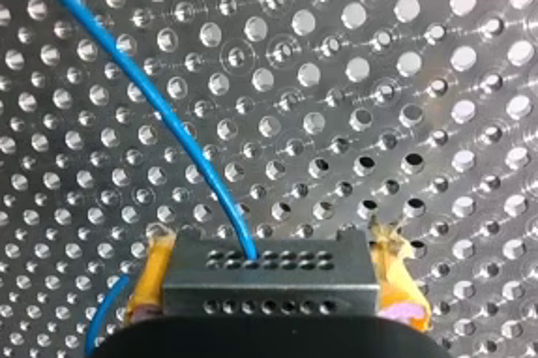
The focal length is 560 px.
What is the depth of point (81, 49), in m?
0.283
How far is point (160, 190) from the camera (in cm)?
30.3
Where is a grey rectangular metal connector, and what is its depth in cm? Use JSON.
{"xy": [310, 278], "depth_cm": 10.7}
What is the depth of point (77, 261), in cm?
33.7
